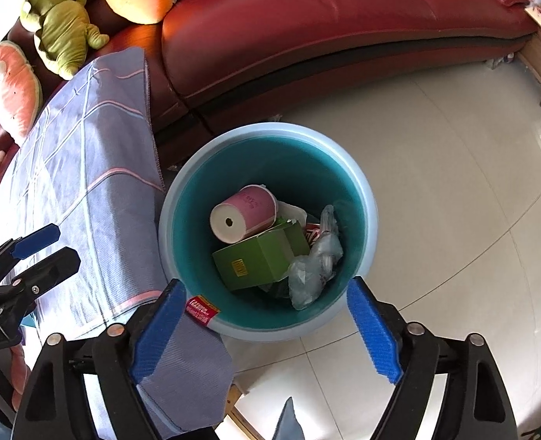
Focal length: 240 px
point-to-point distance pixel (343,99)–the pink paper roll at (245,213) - 26.5 inches
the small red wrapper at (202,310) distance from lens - 8.8 inches
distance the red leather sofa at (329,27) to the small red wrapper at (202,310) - 22.2 inches
